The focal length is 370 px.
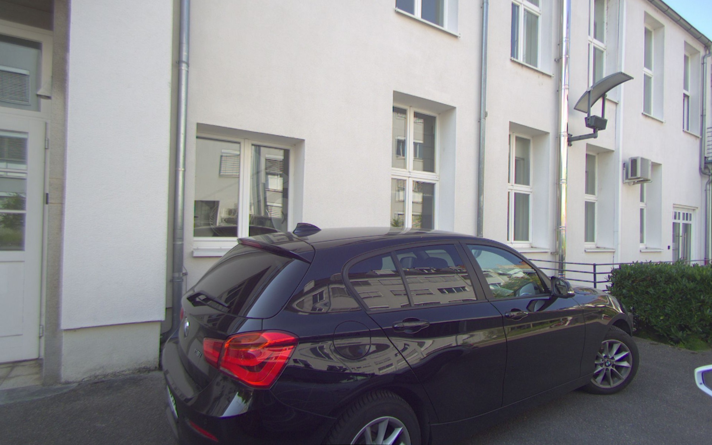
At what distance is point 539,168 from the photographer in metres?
7.90

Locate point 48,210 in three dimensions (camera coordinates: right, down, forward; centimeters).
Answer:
(-265, -12, 312)

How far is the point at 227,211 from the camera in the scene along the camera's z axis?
15.5 ft

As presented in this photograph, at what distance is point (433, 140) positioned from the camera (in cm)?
665

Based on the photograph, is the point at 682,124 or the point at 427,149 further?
the point at 682,124

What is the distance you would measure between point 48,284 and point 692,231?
16.6 meters

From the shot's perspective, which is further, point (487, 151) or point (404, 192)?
point (487, 151)

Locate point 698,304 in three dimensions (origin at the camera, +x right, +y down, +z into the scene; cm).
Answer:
(444, 99, 477)

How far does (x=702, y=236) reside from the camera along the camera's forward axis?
12.2 metres

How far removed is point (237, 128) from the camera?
14.7 feet

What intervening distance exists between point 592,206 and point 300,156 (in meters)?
8.34

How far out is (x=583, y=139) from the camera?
857 cm

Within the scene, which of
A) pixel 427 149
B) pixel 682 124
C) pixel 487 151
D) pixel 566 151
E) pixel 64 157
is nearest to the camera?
pixel 64 157

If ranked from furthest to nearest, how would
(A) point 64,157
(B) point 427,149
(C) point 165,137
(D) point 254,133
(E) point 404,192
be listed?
(B) point 427,149 > (E) point 404,192 > (D) point 254,133 > (C) point 165,137 > (A) point 64,157

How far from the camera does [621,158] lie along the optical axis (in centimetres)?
949

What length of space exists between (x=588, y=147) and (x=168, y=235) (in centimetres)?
972

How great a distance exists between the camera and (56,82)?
3.14m

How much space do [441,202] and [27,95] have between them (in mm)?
5624

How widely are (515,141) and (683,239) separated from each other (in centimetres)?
874

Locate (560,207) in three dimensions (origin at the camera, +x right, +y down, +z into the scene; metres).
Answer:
(4.26, -0.36, 7.71)

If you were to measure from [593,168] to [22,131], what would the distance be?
11.2 meters

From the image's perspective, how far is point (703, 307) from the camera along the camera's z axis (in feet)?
15.5
